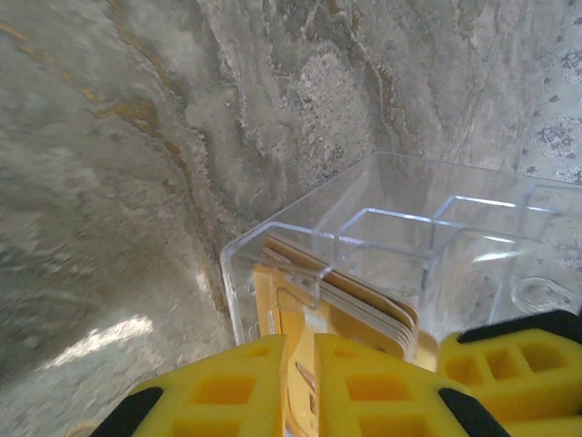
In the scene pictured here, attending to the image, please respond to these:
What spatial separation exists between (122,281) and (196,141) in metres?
0.041

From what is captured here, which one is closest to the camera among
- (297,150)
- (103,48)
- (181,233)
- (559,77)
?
(103,48)

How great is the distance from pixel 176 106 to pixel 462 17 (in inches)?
7.95

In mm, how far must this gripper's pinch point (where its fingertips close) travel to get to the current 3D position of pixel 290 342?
24

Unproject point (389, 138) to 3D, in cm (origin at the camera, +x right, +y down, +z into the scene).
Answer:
(4.8, -4.1, 18.1)

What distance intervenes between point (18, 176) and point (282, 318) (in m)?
0.077

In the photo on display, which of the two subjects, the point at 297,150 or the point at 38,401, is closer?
the point at 38,401

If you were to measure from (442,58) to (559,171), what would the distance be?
0.488 m

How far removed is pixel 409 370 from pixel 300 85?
92 mm

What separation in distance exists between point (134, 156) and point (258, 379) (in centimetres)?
5.6

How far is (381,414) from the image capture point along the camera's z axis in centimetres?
5.7

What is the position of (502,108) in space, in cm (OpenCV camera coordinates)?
(21.0, -11.2, 35.8)

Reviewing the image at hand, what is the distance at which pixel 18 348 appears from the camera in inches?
2.94

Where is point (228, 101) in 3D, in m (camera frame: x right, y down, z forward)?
(-0.018, -0.033, 0.099)

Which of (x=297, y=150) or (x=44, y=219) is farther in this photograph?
(x=297, y=150)

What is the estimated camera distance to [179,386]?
0.063 metres

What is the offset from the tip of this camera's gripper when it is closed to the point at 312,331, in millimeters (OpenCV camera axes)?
(4, 0, 17)

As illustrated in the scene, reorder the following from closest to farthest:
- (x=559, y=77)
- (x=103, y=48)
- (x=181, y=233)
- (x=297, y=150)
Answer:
(x=103, y=48)
(x=181, y=233)
(x=297, y=150)
(x=559, y=77)

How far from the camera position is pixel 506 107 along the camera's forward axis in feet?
1.206

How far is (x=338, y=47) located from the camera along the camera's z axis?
12.9 cm

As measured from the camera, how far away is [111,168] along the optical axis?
79mm

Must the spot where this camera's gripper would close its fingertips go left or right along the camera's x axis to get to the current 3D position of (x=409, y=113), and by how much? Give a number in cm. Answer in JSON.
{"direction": "right", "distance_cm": 6.0}

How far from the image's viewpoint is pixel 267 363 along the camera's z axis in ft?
0.237

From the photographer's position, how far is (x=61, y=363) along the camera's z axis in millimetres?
83

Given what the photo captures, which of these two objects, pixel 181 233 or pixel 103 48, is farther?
pixel 181 233

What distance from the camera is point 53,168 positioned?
70mm

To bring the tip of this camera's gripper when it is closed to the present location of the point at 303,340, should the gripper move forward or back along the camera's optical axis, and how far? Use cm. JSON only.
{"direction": "forward", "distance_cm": 2.1}
